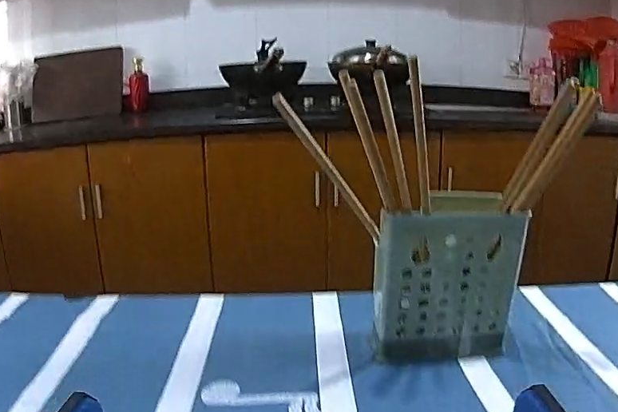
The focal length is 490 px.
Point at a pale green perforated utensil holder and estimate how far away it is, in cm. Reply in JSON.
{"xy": [445, 271], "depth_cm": 41.3}
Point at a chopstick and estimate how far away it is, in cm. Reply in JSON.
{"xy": [588, 102], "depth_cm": 33.3}
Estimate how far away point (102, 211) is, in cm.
149.0
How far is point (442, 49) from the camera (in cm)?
197.6
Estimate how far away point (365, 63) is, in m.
1.590
